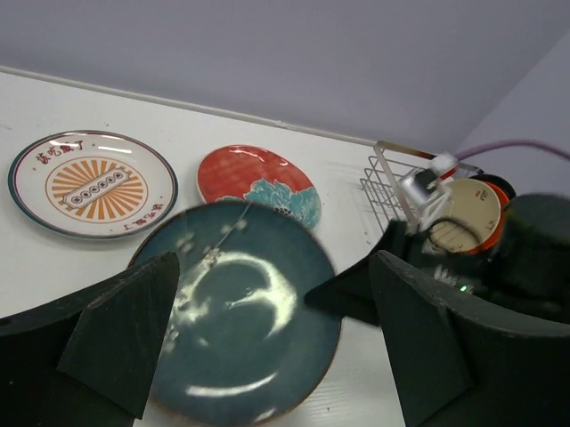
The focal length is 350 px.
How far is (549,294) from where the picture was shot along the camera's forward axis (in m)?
0.24

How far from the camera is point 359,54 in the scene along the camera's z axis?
71.4 centimetres

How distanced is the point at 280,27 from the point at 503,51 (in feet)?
1.72

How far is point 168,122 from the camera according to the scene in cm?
62.5

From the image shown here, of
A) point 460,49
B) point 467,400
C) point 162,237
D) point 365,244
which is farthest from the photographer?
point 460,49

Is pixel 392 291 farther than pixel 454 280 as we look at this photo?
No

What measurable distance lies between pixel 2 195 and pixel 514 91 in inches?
42.00

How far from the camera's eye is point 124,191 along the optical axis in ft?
1.58

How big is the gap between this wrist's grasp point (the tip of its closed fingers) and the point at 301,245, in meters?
0.22

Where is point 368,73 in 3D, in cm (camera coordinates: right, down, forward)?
(17.6, -31.7, 75.4)

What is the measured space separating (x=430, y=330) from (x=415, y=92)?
84.8 cm

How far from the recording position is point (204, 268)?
346 mm

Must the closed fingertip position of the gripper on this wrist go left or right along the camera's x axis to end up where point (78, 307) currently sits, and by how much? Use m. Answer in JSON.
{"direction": "left", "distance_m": 0.047}

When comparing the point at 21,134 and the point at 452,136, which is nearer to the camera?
the point at 21,134

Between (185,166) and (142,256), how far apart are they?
275 millimetres

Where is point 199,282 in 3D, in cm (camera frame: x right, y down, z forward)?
(-8.6, 6.2, 34.0)

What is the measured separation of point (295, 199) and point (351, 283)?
11.81 inches

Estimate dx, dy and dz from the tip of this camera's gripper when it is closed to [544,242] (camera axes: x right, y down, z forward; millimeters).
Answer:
(173, -1, 75)

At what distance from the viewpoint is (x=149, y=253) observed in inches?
12.87

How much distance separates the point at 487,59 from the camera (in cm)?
79.2

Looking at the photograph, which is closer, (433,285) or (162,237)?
(433,285)

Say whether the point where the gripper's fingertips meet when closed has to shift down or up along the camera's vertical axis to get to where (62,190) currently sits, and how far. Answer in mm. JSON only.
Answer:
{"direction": "up", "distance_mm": 52}

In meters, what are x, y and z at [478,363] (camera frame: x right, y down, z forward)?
(0.037, 0.028, 0.067)

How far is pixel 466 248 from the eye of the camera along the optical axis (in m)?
0.63

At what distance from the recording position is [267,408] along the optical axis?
30.4 centimetres

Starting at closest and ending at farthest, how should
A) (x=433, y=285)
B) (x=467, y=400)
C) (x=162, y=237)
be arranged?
(x=467, y=400)
(x=433, y=285)
(x=162, y=237)

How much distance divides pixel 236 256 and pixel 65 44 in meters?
0.51
